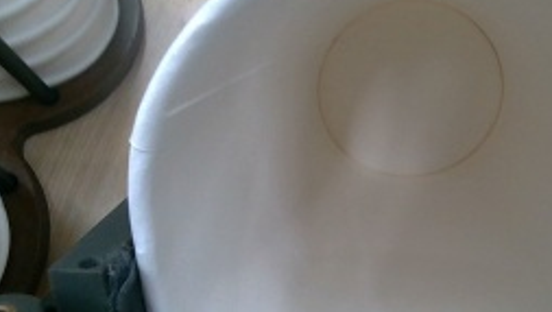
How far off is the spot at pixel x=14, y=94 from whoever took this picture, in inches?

Its depth is about 7.8 in.

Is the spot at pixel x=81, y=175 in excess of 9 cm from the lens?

yes

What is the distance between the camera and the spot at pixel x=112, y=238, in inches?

It's roughly 2.7 in from the lens.

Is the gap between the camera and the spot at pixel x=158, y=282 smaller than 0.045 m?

no

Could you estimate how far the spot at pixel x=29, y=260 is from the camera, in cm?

Depth: 18.0 cm.

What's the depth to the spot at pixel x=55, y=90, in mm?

It's roughly 202 mm from the lens.

